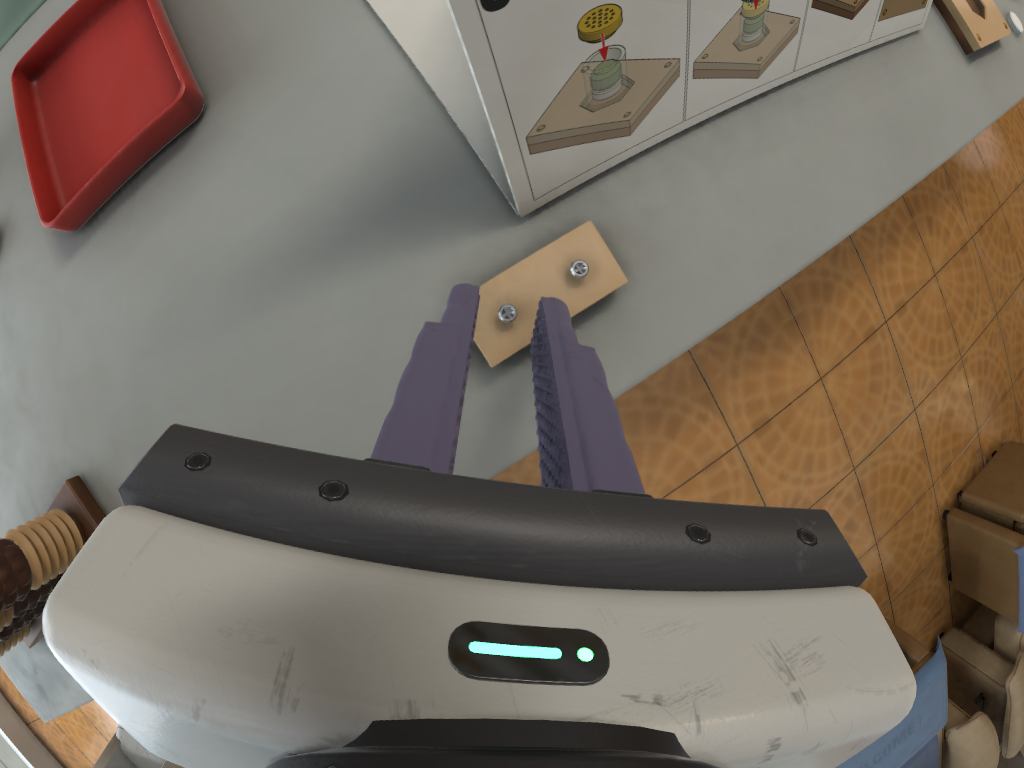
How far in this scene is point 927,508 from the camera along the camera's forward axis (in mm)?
1202

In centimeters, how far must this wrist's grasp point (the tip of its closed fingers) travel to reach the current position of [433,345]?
6.8

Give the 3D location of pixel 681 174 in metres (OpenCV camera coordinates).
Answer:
(0.096, -0.119, 0.255)

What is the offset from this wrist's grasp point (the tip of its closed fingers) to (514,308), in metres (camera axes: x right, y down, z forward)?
(0.004, -0.007, 0.022)

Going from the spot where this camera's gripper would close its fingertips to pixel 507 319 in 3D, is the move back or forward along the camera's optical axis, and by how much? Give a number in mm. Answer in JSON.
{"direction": "forward", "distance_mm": 22}

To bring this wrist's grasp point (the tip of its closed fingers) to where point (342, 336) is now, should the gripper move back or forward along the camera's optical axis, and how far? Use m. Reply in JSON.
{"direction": "forward", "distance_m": 0.044}

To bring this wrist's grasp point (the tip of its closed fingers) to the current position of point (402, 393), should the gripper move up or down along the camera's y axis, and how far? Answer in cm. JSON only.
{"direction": "down", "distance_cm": 3.0}

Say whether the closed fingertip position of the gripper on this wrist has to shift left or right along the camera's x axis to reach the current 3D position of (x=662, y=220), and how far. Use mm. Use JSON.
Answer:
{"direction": "right", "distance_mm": 85}

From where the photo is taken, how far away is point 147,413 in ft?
0.807

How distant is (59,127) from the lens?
0.215 m

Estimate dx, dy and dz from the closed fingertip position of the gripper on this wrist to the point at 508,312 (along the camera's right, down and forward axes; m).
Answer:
(0.001, -0.006, 0.025)

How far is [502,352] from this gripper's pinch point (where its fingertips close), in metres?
0.034

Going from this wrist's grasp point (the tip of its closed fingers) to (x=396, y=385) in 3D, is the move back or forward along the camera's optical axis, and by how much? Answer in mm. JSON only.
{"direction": "forward", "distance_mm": 49}

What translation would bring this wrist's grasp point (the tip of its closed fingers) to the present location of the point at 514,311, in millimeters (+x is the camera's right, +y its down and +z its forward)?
(4, -6, 22)

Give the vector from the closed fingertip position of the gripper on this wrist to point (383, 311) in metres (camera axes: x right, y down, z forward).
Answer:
(-0.064, -0.010, 0.045)

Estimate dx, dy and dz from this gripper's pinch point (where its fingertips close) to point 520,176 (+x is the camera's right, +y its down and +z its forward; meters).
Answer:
(0.007, -0.070, 0.014)

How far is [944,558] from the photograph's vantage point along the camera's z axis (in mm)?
1237
